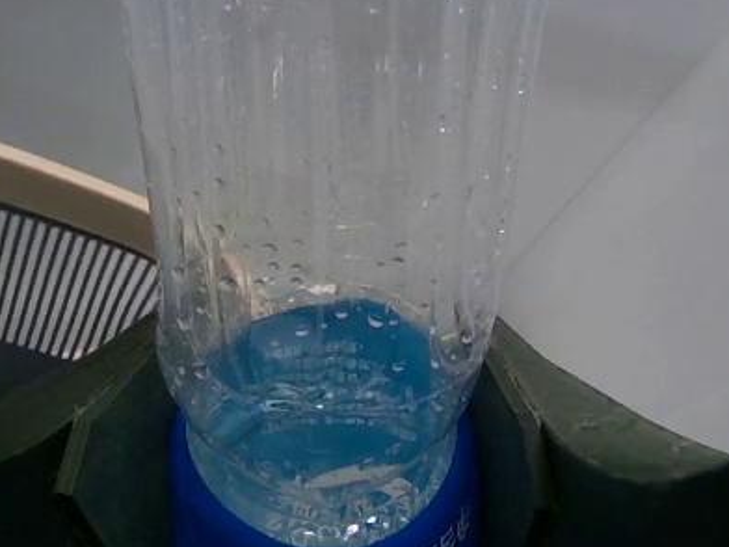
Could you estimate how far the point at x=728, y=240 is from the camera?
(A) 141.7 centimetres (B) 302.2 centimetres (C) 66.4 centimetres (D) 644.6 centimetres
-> (C) 66.4 centimetres
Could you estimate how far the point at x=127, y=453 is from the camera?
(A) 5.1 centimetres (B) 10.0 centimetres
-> (B) 10.0 centimetres
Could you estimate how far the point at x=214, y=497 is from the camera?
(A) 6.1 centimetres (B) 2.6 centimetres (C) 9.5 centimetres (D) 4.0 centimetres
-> (C) 9.5 centimetres
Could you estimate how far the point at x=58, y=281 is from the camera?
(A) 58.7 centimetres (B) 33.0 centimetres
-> (B) 33.0 centimetres
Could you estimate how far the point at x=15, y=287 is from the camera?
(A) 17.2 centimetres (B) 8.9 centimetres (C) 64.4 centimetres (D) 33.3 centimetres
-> (D) 33.3 centimetres
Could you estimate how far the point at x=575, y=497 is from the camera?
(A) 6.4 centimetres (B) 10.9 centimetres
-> (A) 6.4 centimetres
